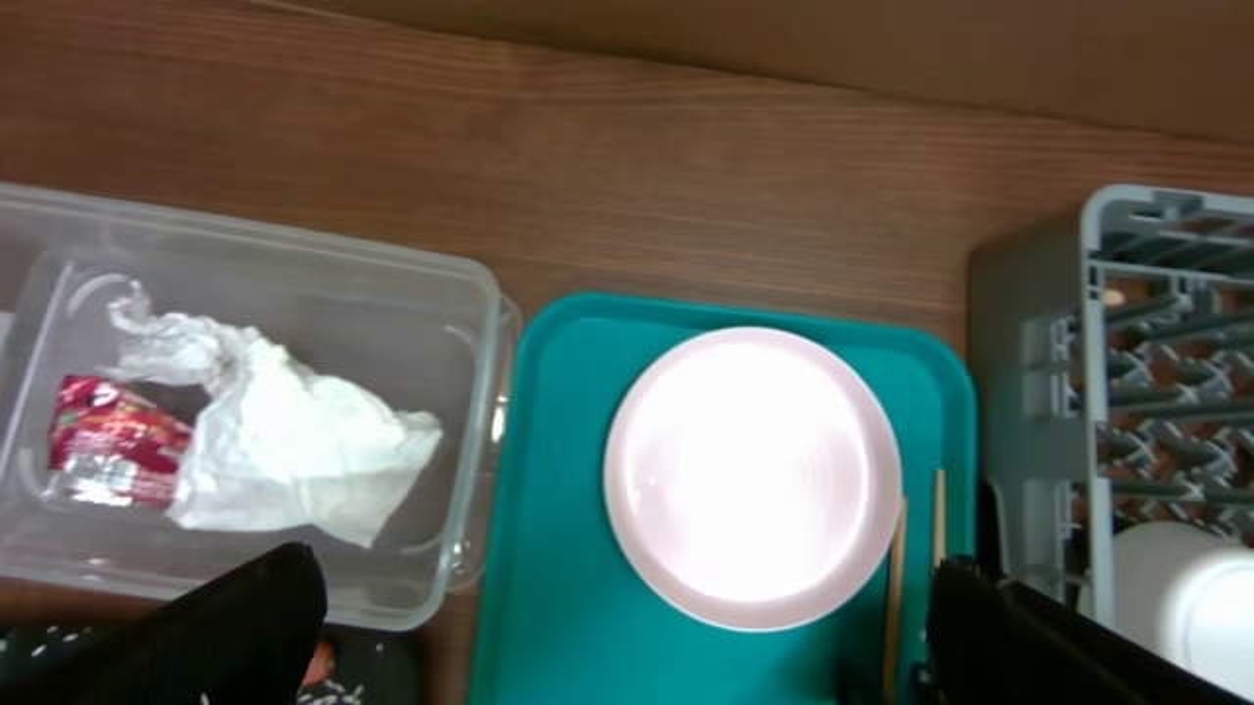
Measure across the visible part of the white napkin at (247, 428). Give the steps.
Real size ≈ 10.7 cm
Edge pixels: (199, 528), (285, 350)
Apparent size = √((285 - 199)² + (528 - 350)²) = 198 px
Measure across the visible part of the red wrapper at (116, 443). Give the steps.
Real size ≈ 6.8 cm
Edge pixels: (102, 502), (130, 391)
Apparent size = √((130 - 102)² + (502 - 391)²) = 114 px
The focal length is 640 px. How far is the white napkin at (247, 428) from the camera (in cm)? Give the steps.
Depth = focal length · real size / apparent size = 640 · 10.7 / 198 = 34.6 cm
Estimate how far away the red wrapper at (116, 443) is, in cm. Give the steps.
Depth = focal length · real size / apparent size = 640 · 6.8 / 114 = 38.2 cm
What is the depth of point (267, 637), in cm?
8.1
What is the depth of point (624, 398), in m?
0.421
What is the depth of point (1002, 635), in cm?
7.8
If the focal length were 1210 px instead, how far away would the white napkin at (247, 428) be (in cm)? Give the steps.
Depth = focal length · real size / apparent size = 1210 · 10.7 / 198 = 65.4 cm
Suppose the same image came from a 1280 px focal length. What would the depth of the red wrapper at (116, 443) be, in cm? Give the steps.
Depth = focal length · real size / apparent size = 1280 · 6.8 / 114 = 76.4 cm
